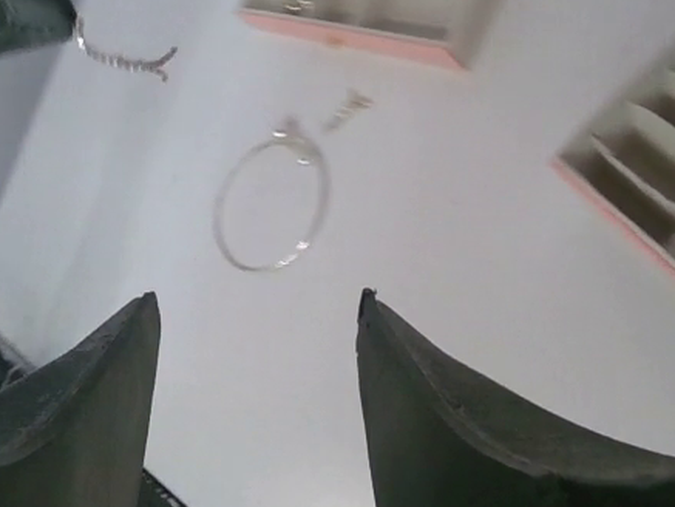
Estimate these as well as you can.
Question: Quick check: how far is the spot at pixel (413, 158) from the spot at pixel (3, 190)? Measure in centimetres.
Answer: 62 cm

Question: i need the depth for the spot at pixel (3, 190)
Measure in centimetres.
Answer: 84 cm

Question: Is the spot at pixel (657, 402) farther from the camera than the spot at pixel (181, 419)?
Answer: nope

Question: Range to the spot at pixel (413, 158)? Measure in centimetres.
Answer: 47 cm

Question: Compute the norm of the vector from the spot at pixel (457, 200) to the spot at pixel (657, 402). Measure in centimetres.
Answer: 16 cm

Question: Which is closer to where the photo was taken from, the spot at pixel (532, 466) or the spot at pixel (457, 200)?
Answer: the spot at pixel (532, 466)

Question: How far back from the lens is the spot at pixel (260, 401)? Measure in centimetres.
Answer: 49 cm

